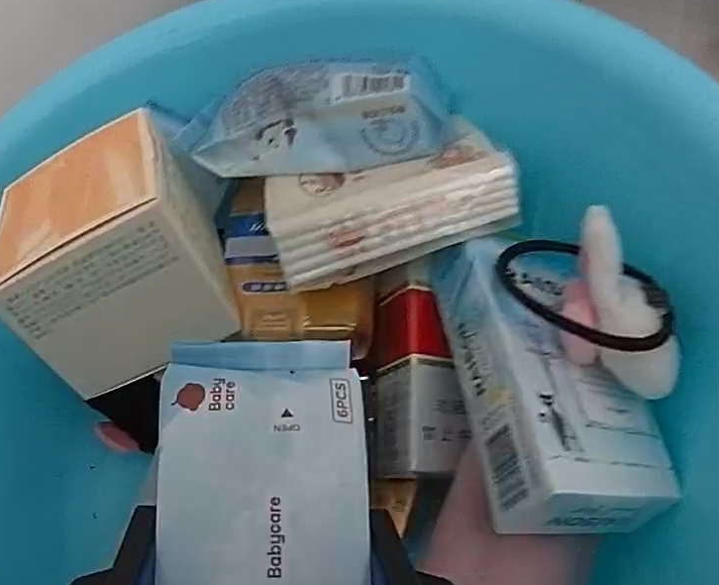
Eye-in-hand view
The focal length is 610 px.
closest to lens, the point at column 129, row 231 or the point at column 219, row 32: point at column 129, row 231
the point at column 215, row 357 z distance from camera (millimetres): 122
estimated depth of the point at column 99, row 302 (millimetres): 156
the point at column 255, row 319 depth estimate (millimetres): 188
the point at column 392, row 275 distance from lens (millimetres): 196
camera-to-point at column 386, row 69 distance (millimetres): 181
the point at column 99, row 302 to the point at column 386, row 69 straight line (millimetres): 111
